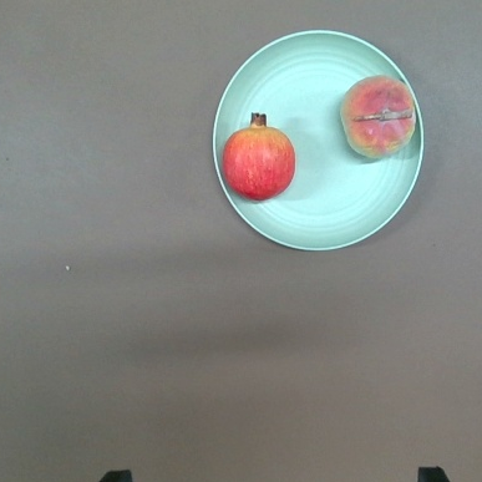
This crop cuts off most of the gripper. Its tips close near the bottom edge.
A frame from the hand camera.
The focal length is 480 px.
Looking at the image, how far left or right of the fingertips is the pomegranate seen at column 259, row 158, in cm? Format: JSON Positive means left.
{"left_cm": 3.5}

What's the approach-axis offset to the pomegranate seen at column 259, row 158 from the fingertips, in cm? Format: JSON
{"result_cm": 33.9}

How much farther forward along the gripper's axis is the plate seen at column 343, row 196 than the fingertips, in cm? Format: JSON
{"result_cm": 40.0}

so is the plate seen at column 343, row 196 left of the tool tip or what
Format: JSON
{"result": false}

